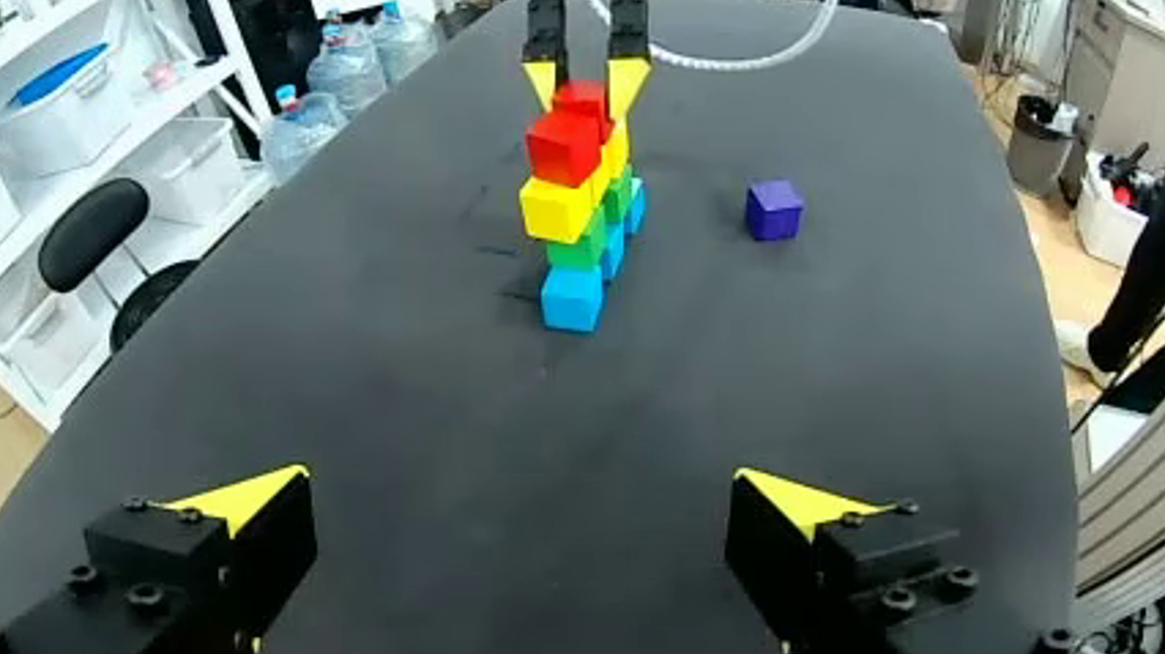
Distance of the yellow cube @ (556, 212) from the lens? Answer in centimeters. 31.4 cm
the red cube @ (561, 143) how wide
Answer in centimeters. 4.0 cm
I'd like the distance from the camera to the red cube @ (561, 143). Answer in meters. 0.301 m
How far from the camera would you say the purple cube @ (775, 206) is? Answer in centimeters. 36.8 cm
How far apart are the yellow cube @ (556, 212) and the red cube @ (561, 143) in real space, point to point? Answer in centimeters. 3.8 cm
